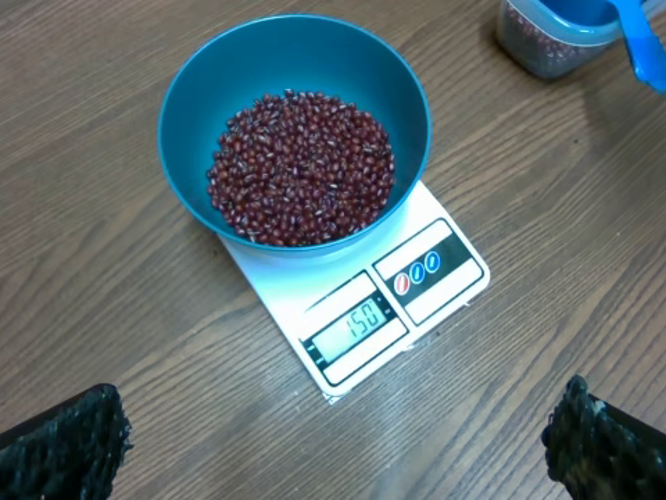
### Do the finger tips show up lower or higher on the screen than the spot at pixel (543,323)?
lower

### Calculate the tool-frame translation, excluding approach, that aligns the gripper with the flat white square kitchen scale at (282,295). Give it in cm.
left: 4.5 centimetres, down: 9.7 centimetres

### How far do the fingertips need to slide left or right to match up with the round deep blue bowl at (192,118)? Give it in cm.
left: 10.3 centimetres

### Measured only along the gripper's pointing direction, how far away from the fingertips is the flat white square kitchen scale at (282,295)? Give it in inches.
8.0 inches

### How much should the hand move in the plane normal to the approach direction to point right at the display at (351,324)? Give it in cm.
right: 0.4 centimetres, down: 11.5 centimetres

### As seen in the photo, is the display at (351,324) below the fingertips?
no

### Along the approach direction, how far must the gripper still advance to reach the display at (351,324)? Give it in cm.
19.4 centimetres

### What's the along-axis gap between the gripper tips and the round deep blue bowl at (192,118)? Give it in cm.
23.8 centimetres

